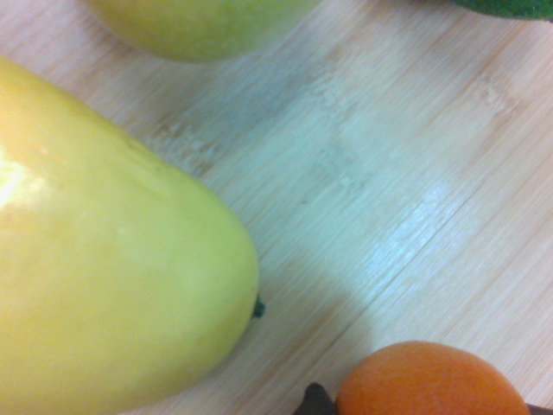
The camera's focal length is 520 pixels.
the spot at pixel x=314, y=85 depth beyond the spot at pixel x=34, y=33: 2.6 cm
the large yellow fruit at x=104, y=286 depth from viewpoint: 9.6 cm
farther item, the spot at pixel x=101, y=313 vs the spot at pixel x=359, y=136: the spot at pixel x=359, y=136
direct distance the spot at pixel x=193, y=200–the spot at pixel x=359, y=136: 7.5 cm
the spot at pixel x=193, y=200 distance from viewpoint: 11.1 cm
